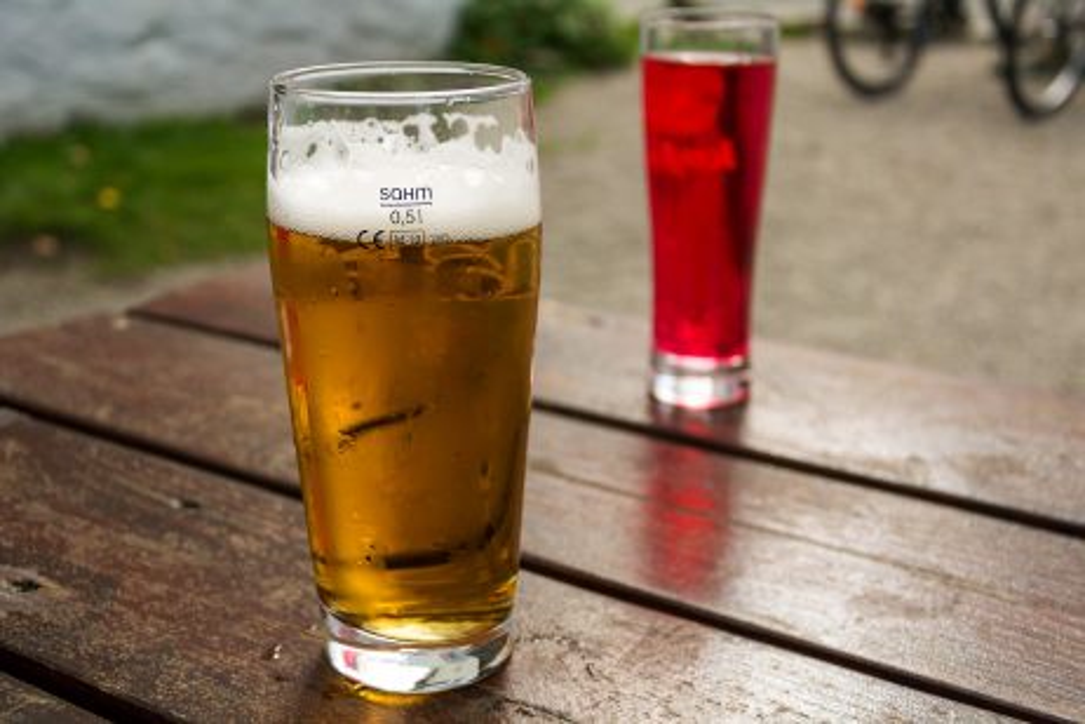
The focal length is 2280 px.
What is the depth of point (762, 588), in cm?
74.8
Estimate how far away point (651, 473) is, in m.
0.85
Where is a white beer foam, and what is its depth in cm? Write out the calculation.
Pixel: (405, 179)
Edge pixels: (268, 177), (536, 182)
Size in the image = √((536 − 268)² + (182 − 177)²) = 268 px
Real size ≈ 7.7 cm
Distance from the camera = focal length × real size ÷ size in the image = 2280 × 7.7 ÷ 268 = 65.5 cm
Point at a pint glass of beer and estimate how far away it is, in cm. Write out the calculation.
Pixel: (409, 351)
Edge pixels: (400, 64), (419, 689)
Size in the image = √((419 − 400)² + (689 − 64)²) = 625 px
Real size ≈ 18.3 cm
Distance from the camera = focal length × real size ÷ size in the image = 2280 × 18.3 ÷ 625 = 66.8 cm
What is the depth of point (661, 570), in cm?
76.0
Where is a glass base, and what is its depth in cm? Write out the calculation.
Pixel: (414, 659)
Edge pixels: (329, 657), (508, 657)
Size in the image = 508 − 329 = 179 px
Real size ≈ 5.3 cm
Distance from the camera = focal length × real size ÷ size in the image = 2280 × 5.3 ÷ 179 = 67.5 cm
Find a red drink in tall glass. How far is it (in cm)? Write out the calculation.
Pixel: (703, 198)
Edge pixels: (708, 52), (708, 405)
Size in the image = 405 − 52 = 353 px
Real size ≈ 14.6 cm
Distance from the camera = focal length × real size ÷ size in the image = 2280 × 14.6 ÷ 353 = 94.3 cm
